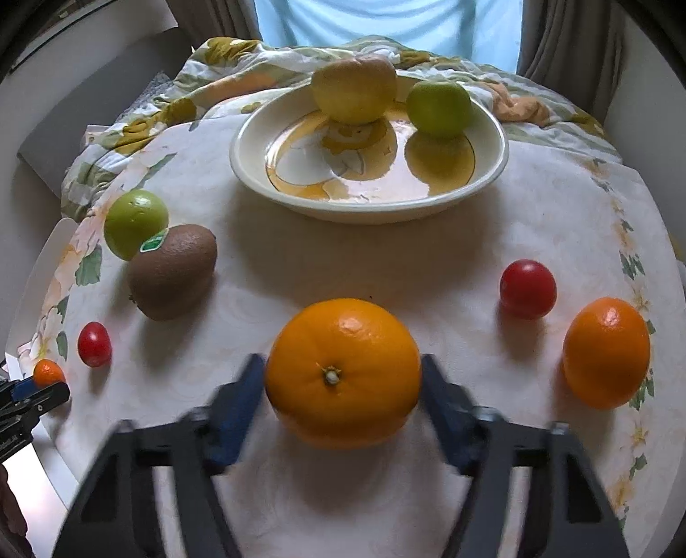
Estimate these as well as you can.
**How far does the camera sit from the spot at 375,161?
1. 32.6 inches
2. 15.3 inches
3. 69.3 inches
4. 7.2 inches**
4

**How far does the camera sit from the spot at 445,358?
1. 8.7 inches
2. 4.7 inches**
2

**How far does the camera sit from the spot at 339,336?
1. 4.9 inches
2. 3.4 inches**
2

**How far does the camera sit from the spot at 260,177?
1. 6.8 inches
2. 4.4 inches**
1

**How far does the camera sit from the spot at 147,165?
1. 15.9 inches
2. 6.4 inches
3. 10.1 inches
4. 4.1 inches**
3

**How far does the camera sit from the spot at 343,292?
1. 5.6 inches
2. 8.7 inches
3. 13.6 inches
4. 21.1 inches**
1

